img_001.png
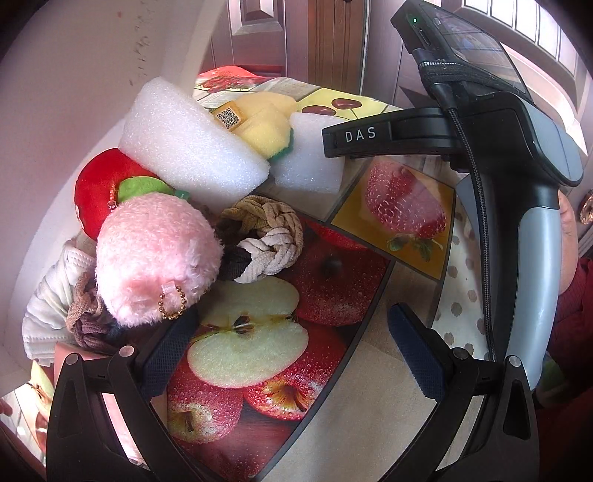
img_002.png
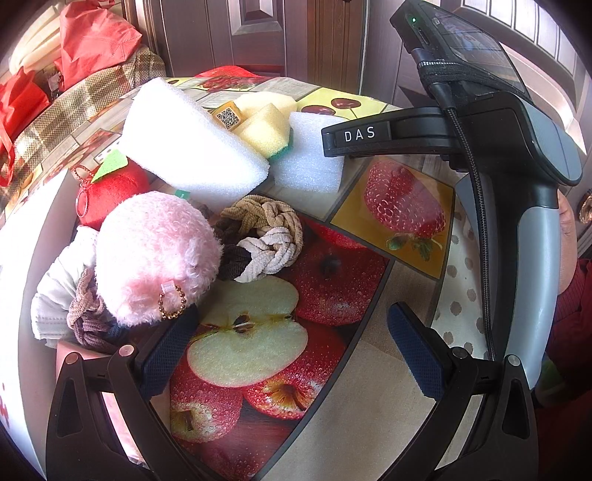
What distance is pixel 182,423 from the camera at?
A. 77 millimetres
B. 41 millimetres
A
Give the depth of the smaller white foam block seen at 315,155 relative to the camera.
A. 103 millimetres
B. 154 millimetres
B
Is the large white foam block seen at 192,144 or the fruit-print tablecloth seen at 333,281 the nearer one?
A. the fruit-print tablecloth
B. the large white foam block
B
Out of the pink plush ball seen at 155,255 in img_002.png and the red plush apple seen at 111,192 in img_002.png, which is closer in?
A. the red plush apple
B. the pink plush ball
B
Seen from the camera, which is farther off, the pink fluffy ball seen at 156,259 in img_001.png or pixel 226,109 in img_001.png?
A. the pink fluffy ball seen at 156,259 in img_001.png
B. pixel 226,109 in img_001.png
B
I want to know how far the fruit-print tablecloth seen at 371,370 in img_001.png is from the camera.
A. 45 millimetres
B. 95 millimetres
B
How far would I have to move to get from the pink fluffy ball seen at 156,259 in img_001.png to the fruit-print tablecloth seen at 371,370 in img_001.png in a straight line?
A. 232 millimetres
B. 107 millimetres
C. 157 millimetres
B
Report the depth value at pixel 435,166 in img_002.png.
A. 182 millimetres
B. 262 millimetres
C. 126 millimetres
A
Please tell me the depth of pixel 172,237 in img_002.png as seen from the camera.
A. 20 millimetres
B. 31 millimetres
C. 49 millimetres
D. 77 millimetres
D
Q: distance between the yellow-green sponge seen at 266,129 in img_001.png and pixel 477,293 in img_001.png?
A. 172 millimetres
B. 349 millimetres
A
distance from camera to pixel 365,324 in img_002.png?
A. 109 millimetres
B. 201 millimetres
A
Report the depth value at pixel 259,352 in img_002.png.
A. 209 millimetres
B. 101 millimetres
B
